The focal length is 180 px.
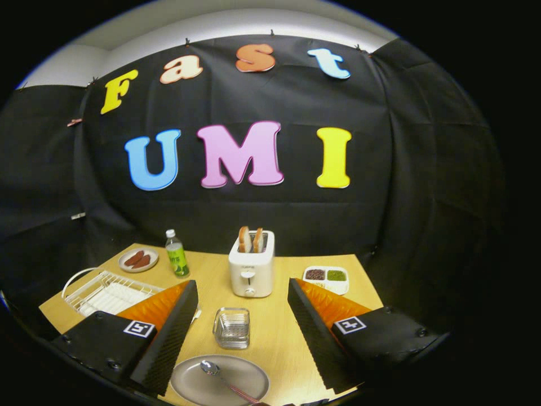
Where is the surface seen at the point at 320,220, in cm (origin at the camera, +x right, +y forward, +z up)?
(23.1, 81.6, -8.7)

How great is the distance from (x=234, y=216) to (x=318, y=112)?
2.139 ft

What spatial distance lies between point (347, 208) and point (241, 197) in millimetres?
488

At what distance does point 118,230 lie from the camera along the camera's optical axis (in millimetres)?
807

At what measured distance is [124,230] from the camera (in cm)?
81.2

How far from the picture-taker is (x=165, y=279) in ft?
1.772

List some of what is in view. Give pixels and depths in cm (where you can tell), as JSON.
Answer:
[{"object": "grey plate", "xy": [194, 389]}, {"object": "small clear basket", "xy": [231, 327]}, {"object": "white wire dish rack", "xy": [104, 293]}, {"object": "small plate carrying sausages", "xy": [138, 260], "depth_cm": 60.8}, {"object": "white divided tray", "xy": [325, 278], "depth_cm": 55.9}, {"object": "green label", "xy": [176, 255], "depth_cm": 53.6}]

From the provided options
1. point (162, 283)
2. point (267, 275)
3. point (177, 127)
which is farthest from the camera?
point (177, 127)

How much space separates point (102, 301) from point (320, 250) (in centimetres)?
95.2

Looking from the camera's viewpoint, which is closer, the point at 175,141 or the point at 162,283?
the point at 162,283

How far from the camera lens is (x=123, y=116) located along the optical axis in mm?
653

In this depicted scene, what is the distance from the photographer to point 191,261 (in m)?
0.688

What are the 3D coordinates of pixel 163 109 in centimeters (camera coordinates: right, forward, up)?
(-48.3, 66.3, 52.4)

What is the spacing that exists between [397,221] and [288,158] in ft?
2.173

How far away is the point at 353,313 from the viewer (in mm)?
82

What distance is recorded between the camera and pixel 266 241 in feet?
1.918

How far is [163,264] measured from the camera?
63.7 centimetres

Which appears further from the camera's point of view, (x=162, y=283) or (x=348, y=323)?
(x=162, y=283)
